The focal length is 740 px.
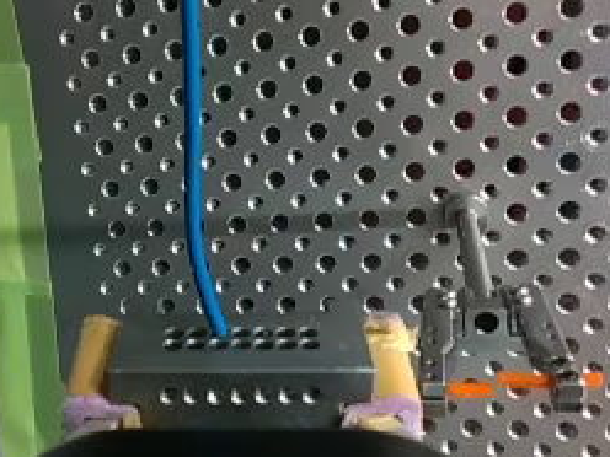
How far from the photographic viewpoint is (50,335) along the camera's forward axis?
14.56 inches

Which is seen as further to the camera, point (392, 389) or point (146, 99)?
point (146, 99)

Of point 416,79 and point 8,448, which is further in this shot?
point 8,448

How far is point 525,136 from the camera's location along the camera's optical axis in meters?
0.311

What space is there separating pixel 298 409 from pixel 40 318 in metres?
0.284

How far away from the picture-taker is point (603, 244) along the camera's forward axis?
0.317 meters

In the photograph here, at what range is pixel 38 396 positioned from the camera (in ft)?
1.250

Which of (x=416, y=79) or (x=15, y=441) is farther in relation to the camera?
(x=15, y=441)

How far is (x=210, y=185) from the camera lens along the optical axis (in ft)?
1.102

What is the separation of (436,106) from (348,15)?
5.2 cm

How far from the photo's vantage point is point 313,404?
118 mm

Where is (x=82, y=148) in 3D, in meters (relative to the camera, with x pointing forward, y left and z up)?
(0.341, 0.104, 0.038)

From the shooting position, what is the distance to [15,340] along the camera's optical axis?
0.374 metres

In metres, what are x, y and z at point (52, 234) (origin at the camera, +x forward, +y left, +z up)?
(0.355, 0.124, -0.003)

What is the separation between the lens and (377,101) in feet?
1.035

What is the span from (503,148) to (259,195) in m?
0.105

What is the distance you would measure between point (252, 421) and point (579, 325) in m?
0.244

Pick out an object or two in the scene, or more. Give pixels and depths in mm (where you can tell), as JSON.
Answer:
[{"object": "grey perforated block", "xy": [239, 369], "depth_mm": 116}, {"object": "thin blue cable", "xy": [195, 106]}, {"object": "small metal clip", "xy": [485, 332], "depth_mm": 208}]
